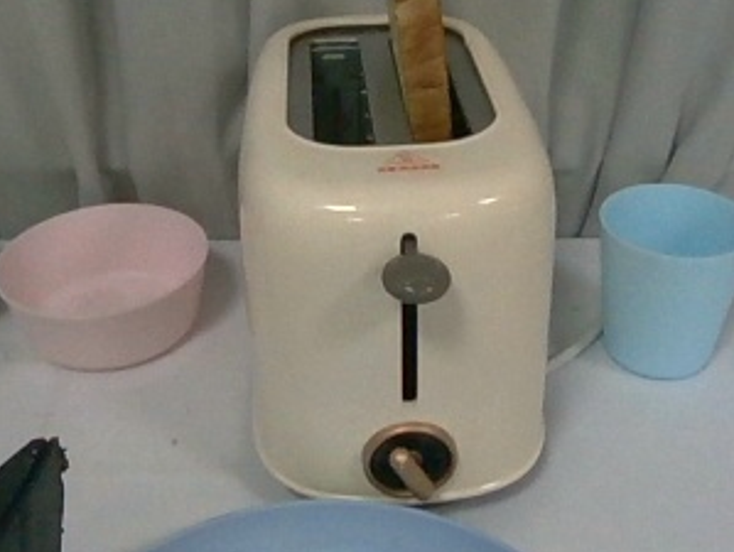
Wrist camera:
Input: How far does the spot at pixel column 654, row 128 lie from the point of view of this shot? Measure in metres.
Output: ~0.562 metres.
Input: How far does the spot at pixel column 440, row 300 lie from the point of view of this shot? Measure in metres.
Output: ~0.369 metres.
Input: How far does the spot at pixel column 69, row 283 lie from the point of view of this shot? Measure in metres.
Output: ~0.578 metres.
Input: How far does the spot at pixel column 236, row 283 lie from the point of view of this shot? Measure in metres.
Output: ~0.592 metres.
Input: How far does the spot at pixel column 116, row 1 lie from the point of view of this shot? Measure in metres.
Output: ~0.513 metres.
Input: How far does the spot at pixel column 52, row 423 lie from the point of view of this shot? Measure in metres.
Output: ~0.493 metres.
